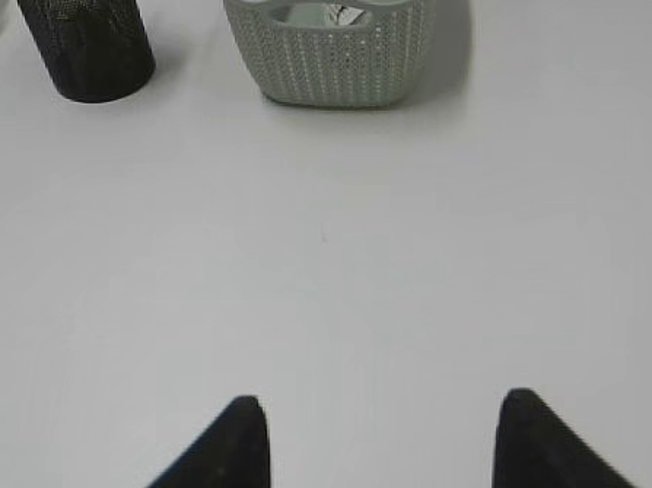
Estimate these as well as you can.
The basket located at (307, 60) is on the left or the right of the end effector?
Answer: The basket located at (307, 60) is positioned to the gripper's left.
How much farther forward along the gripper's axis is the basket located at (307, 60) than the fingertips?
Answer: Along where the gripper points, the separation between its tips and the basket located at (307, 60) is 0.413 m.
